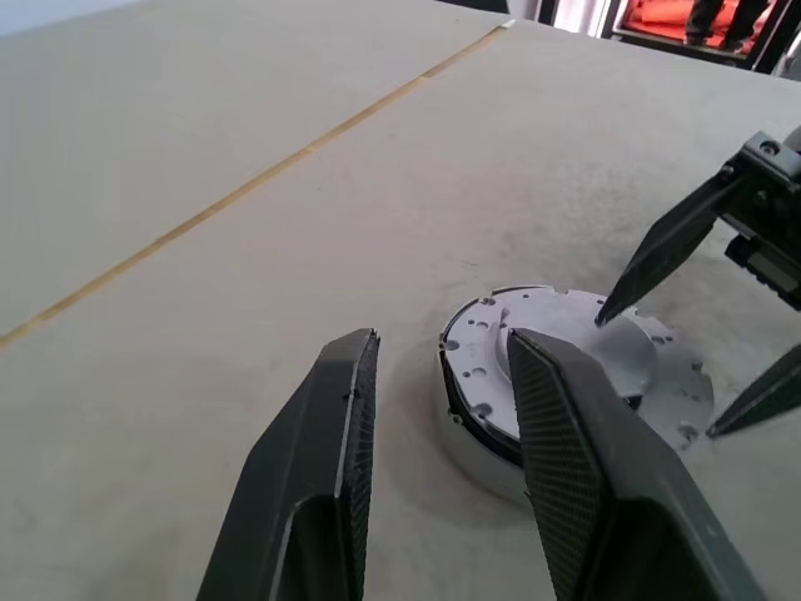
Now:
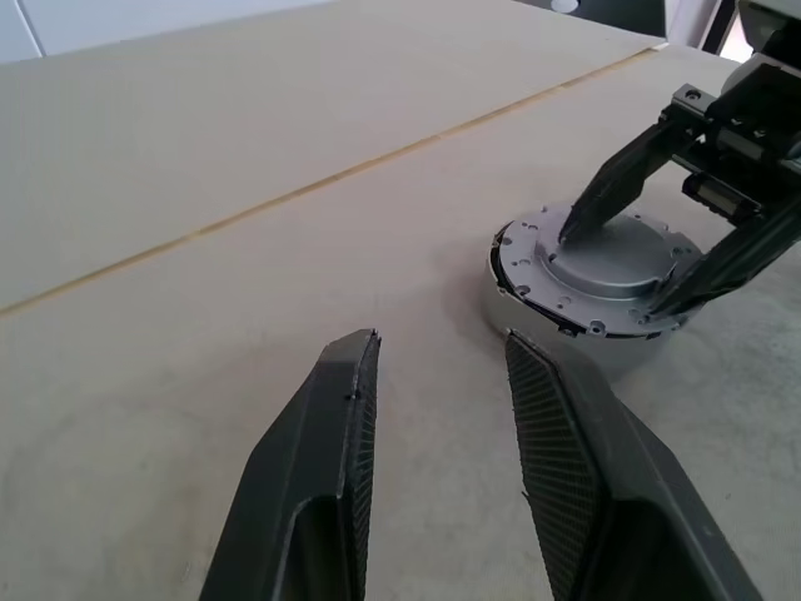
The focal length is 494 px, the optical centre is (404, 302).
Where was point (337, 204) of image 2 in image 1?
[210, 246]
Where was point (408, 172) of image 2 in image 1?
[283, 195]
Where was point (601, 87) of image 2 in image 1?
[461, 72]
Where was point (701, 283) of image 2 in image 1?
moved
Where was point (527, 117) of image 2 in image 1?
[395, 114]
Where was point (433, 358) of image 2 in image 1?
hidden
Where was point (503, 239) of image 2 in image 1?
moved
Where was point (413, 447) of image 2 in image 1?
hidden
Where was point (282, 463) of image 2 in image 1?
on the gripper
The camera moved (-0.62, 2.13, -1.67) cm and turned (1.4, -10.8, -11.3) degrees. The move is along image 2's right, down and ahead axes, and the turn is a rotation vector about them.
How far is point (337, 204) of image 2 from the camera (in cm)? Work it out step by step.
Same point in image 1: (210, 246)
Lens distortion: small
Without the rotation = (210, 246) rotated by (-1.4, 10.8, 11.3) degrees = (324, 235)
Shift in y = 235 − 204 = 31 px
Pixels from centre = 235 − 302 = -67 px
Depth = (focal length × move down − pixels from centre × move ahead) ÷ shift = (494 × 2.13 − (-67) × (-1.67)) ÷ 31 = (1052.22 − 111.89) ÷ 31 = 940.33 ÷ 31 = 30.3 cm
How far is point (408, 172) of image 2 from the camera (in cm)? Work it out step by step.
Same point in image 1: (283, 195)
Lens distortion: small
Without the rotation = (283, 195) rotated by (-1.4, 10.8, 11.3) degrees = (399, 198)
Shift in y = 198 − 172 = 26 px
Pixels from centre = 198 − 302 = -104 px
Depth = (focal length × move down − pixels from centre × move ahead) ÷ shift = (494 × 2.13 − (-104) × (-1.67)) ÷ 26 = (1052.22 − 173.68) ÷ 26 = 878.54 ÷ 26 = 33.8 cm
